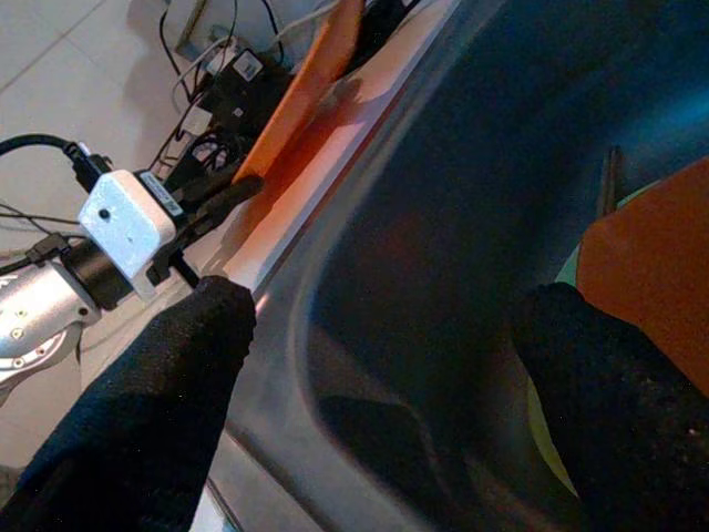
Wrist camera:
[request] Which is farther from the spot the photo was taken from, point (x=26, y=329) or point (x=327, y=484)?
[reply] point (x=26, y=329)
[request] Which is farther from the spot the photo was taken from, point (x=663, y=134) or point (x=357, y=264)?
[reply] point (x=663, y=134)
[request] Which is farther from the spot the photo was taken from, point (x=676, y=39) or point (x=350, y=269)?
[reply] point (x=676, y=39)
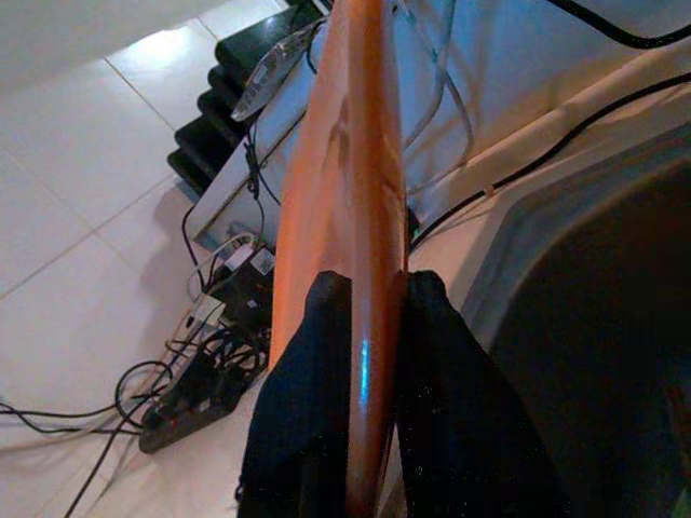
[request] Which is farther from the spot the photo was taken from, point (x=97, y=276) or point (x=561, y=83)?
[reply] point (x=97, y=276)
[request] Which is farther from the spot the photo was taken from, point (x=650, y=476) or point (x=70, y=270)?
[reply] point (x=70, y=270)
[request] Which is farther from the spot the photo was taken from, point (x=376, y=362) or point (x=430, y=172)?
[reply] point (x=430, y=172)
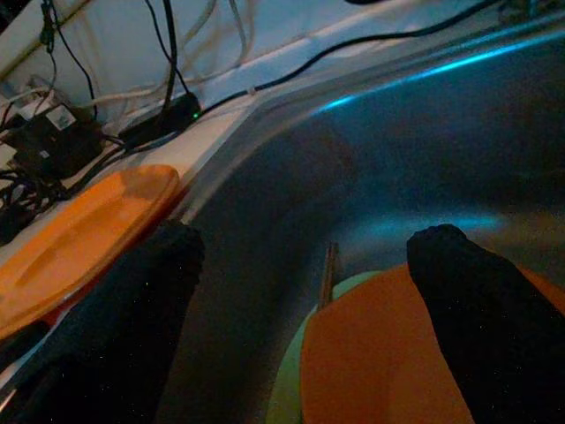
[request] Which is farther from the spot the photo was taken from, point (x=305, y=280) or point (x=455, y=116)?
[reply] point (x=305, y=280)
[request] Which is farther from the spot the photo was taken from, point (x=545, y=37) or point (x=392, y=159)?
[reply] point (x=392, y=159)
